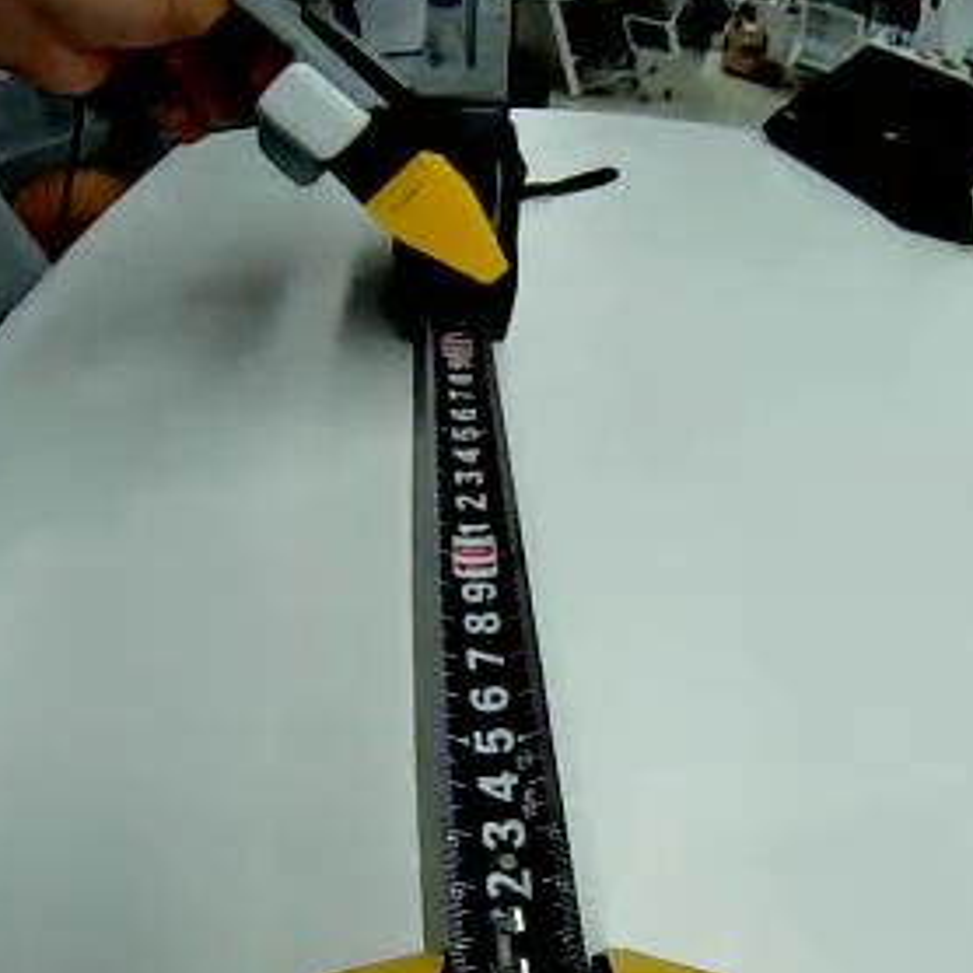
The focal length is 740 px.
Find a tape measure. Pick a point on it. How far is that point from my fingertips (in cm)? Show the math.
Where the fingertips would meet: at (549, 931), depth ≈ 12.5 cm
Tape measure: at (512, 943), depth ≈ 11.3 cm
Ahead = object depth - fingertip depth = 11.3 - 12.5 = -1.2 cm
Right of the fingertips ≈ -0.6 cm
Down from the fingertips ≈ -0.4 cm
Straight-line distance = √(ahead² + right² + down²) = √((-1.2)² + (-0.6)² + (-0.4)²) = 1.4 cm
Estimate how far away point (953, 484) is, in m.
0.235
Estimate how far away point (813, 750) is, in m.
0.163
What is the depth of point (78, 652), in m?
0.167
